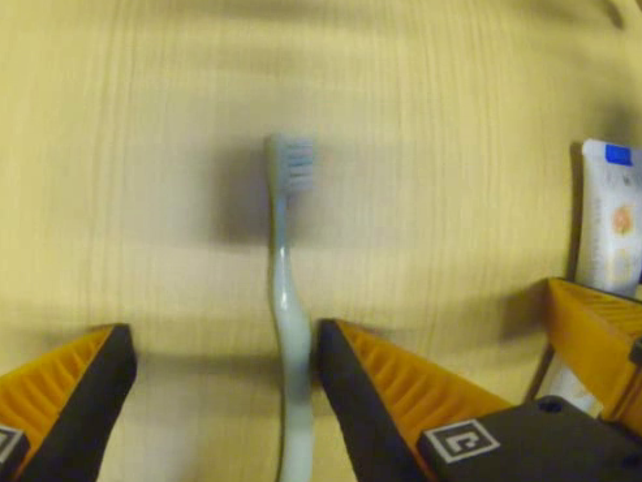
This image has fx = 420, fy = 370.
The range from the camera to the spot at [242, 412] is 15 cm.
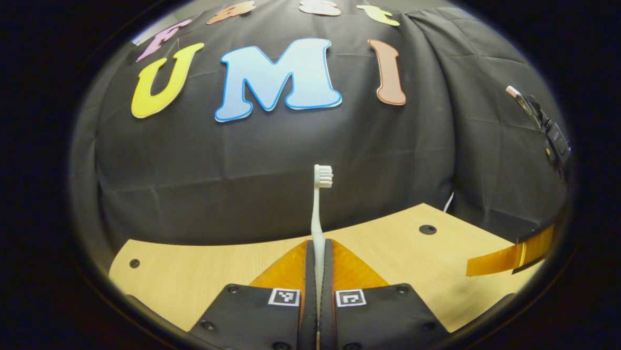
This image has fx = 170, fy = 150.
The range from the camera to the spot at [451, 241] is 30 cm.
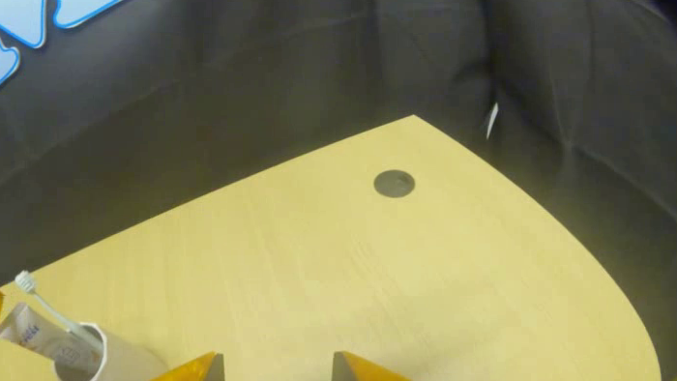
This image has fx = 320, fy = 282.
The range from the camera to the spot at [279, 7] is 40 cm.
